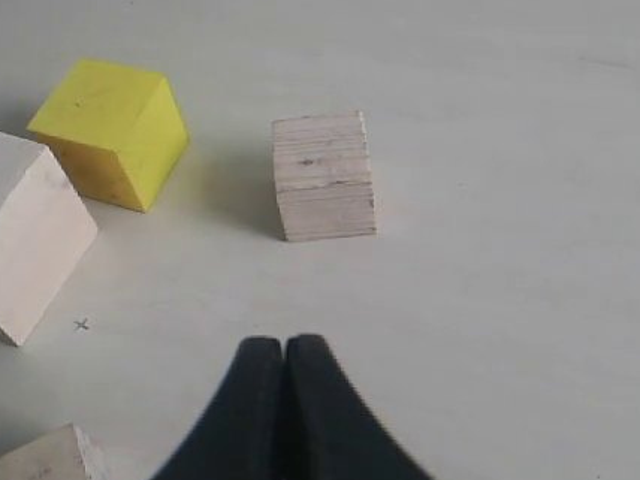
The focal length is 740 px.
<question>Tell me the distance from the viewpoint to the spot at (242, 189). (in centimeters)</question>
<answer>I'd estimate 43.8 centimeters.</answer>
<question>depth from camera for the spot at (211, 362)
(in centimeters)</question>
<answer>The camera is 38.0 centimeters from the spot at (211, 362).</answer>
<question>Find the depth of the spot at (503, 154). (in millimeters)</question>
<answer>It's about 433 millimeters away.</answer>
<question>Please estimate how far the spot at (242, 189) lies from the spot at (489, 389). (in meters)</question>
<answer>Approximately 0.178 meters.</answer>
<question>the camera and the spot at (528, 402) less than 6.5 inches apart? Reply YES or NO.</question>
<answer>NO</answer>
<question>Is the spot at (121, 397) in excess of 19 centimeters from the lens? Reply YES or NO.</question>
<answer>YES</answer>
